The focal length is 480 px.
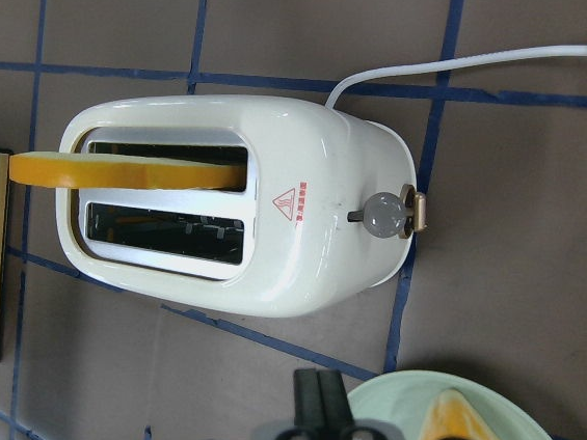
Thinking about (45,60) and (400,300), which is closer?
(400,300)

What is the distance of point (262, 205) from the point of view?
264 millimetres

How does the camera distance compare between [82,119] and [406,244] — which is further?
[406,244]

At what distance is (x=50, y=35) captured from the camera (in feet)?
1.888

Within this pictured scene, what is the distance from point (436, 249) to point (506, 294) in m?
0.059

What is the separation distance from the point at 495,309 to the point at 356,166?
177 mm

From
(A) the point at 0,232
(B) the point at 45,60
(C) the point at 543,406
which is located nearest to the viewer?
(C) the point at 543,406

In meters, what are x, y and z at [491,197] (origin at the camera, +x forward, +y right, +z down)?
(0.359, 0.147, -0.017)

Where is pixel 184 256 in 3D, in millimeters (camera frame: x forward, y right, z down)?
(298, -68, 23)

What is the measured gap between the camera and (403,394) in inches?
15.12

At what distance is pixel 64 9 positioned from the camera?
56.2 cm

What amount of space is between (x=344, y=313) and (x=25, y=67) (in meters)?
0.505

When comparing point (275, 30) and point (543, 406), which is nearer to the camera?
point (543, 406)

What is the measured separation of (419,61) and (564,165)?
13.2 centimetres

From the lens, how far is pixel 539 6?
0.339 metres

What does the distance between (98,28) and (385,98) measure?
0.349 metres

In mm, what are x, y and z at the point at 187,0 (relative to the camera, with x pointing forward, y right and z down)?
(479, -106, -220)

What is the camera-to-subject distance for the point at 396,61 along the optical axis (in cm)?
38.6

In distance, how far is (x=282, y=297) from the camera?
0.864ft

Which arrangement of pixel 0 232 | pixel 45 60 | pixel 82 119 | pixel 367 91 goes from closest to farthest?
1. pixel 82 119
2. pixel 367 91
3. pixel 45 60
4. pixel 0 232

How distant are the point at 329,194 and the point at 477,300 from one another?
0.604ft

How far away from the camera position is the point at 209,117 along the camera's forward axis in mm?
276

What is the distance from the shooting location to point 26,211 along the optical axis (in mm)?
610
